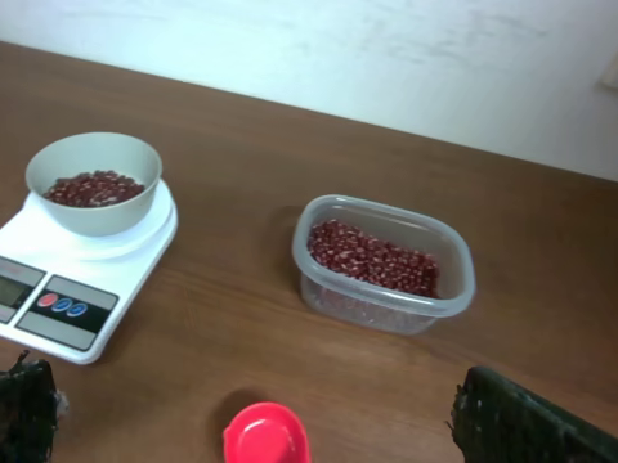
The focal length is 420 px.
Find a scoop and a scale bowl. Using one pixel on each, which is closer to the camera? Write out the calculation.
Scoop: at (267, 439), depth ≈ 30.7 cm
Scale bowl: at (92, 152), depth ≈ 43.7 cm
Depths: 30.7 < 43.7
Closer to the camera: scoop
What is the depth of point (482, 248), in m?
0.510
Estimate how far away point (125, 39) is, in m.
0.702
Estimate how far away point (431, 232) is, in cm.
41.5
